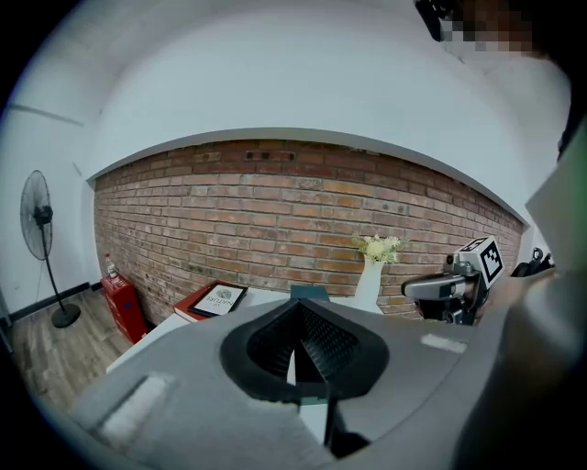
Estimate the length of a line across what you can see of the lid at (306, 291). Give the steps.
Actual size: about 14.5 cm
Opposite edges: (291, 291), (327, 293)
Size in pixels = sqrt((327 - 291)^2 + (293 - 291)^2) = 36 px
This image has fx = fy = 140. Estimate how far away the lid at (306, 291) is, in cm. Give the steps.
Depth = focal length * actual size / size in pixels = 140 * 14.5 / 36 = 56.4 cm
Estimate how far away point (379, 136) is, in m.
0.399
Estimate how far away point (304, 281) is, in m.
0.625
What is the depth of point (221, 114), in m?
0.420
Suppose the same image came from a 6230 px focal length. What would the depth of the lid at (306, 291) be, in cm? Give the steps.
Depth = focal length * actual size / size in pixels = 6230 * 14.5 / 36 = 2509.3 cm
